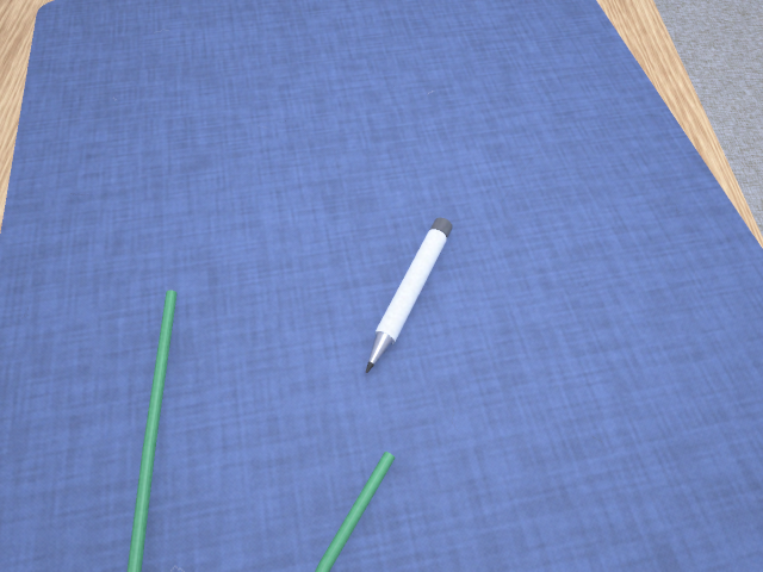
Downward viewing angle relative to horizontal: 58 degrees
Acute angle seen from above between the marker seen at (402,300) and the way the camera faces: 23 degrees
